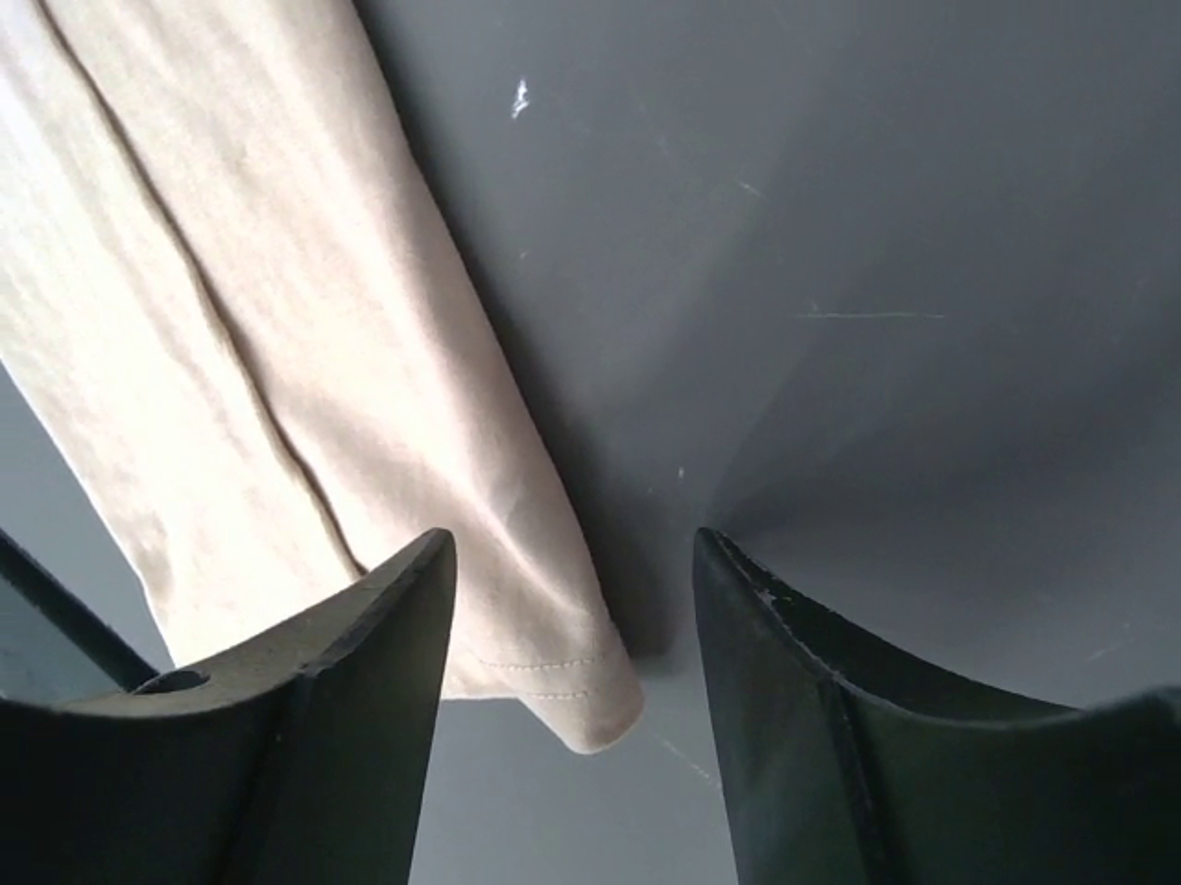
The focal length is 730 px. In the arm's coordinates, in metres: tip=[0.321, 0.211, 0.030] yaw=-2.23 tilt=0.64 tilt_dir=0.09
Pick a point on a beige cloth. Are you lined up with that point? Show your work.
Beige cloth: pixel (248, 342)
Going straight down, the gripper lands at: (608, 510)
Error right in the picture: about -0.108 m
Error up in the picture: about 0.025 m
Picture right, in the arm's axes = (cos(yaw), sin(yaw)) = (cos(-2.23), sin(-2.23)) = (-0.612, -0.790)
Picture up, in the arm's axes = (-sin(yaw), cos(yaw)) = (0.790, -0.612)
Move = error right * picture right + error up * picture up = -0.108 * (-0.612, -0.790) + 0.025 * (0.790, -0.612) = (0.086, 0.070) m
Target = tip + move = (0.321, 0.211) + (0.086, 0.070) = (0.407, 0.281) m
Length of the move = sqrt(0.086^2 + 0.070^2) = 0.111 m
Lined up (within 0.02 m)? 0.111 >= 0.02, so no
